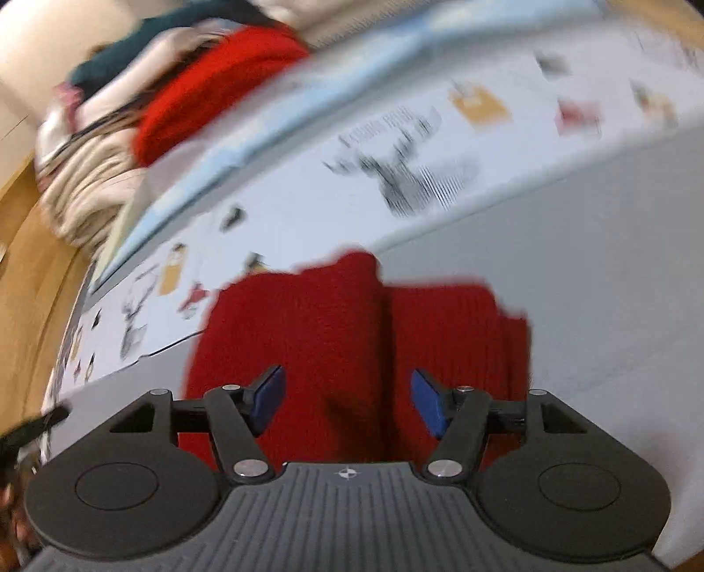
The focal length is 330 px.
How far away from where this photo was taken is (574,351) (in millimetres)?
213

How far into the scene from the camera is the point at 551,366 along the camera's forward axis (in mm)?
218

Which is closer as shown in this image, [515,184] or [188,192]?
[515,184]

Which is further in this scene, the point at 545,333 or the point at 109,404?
the point at 109,404

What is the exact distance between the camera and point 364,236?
0.392 meters

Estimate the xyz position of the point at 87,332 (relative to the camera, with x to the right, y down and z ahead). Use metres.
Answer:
(-0.822, 0.115, 0.794)

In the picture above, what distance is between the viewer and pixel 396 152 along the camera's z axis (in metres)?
0.443

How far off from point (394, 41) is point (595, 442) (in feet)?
2.793

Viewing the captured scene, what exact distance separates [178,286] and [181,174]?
44.4cm

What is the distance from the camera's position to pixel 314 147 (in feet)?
1.867

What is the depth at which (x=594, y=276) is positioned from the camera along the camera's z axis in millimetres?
229

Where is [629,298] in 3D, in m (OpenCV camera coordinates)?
(0.233, 0.002, 0.201)

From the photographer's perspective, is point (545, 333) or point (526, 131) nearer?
point (545, 333)

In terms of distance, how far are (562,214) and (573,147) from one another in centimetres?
11.2

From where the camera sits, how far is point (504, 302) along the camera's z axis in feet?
0.880

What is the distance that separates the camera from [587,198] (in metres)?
0.262

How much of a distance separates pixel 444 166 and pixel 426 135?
0.276 ft
